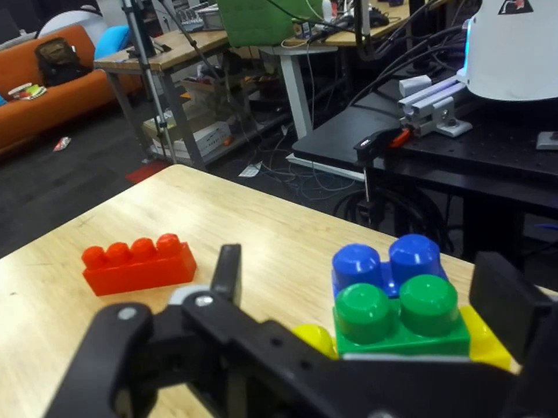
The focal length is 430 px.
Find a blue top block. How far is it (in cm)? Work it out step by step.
Pixel: (359, 267)
Edges: (332, 277), (439, 260)
Size in pixels = √((439 − 332)² + (277 − 260)²) = 108 px
Real size ≈ 5.7 cm
Depth = focal length × real size / size in pixels = 430 × 5.7 / 108 = 22.7 cm
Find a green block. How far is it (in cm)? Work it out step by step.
Pixel: (411, 325)
Edges: (333, 314), (460, 315)
Size in pixels = √((460 − 333)² + (315 − 314)²) = 127 px
Real size ≈ 5.8 cm
Depth = focal length × real size / size in pixels = 430 × 5.8 / 127 = 19.6 cm
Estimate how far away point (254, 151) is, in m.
2.91
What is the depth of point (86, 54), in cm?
421.8
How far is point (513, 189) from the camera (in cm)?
48.3
